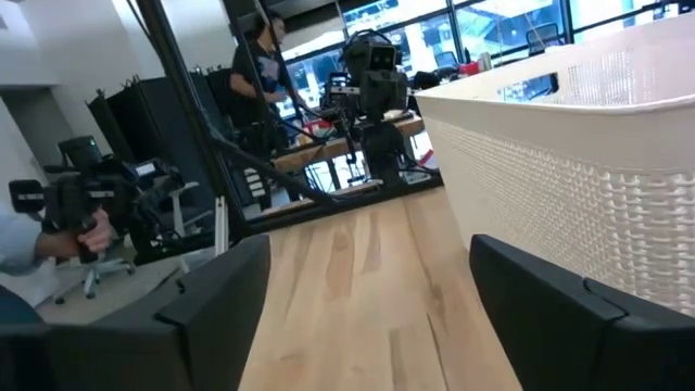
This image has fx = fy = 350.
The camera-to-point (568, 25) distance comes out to 3.92 meters.
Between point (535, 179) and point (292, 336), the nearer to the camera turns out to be point (535, 179).
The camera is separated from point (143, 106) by 3.49 meters.
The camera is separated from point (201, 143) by 0.77 meters.
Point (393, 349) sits 0.35 meters from the camera.
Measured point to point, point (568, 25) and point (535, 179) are 4.80 meters apart.
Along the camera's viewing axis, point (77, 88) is 4.02 meters out.
